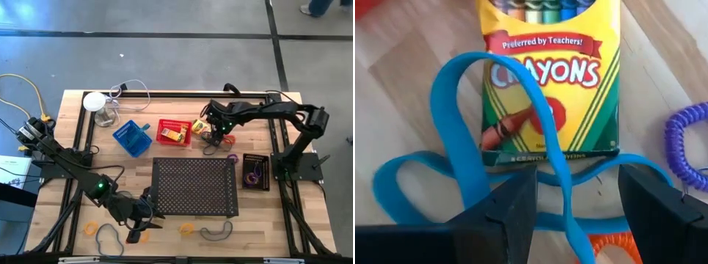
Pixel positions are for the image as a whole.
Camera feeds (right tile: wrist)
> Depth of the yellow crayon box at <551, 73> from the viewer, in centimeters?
approximately 11.0 centimeters
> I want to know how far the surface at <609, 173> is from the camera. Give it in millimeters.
approximately 126 millimeters
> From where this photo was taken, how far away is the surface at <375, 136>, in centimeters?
approximately 14.8 centimeters
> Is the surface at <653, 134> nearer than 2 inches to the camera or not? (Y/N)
N
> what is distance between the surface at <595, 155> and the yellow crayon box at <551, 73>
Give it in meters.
approximately 0.045 meters
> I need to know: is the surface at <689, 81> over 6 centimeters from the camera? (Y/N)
Y
